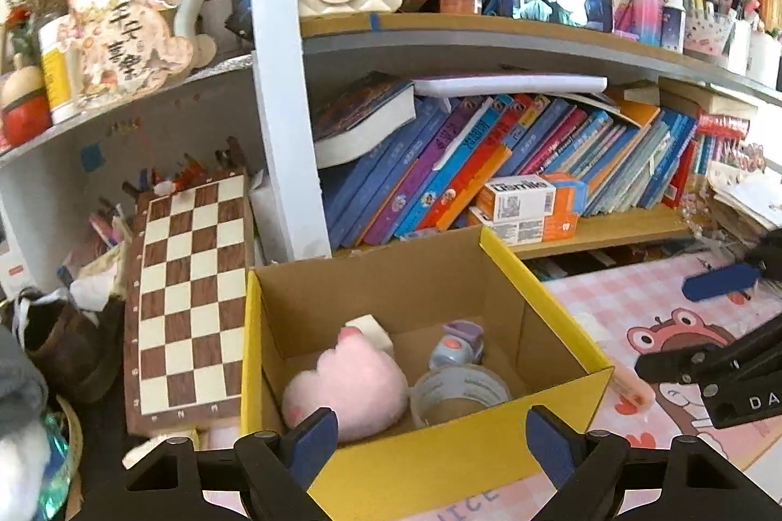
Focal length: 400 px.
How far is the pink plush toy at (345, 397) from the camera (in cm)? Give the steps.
Physical size: about 7.2 cm
Endpoints: (316, 369), (380, 431)
Apparent size = sqrt((380 - 316)^2 + (431 - 369)^2) = 89 px
Depth = focal length * physical size / apparent size = 400 * 7.2 / 89 = 32.4 cm
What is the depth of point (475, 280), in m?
0.437
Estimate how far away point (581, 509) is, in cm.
6.4
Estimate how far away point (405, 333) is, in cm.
44.8
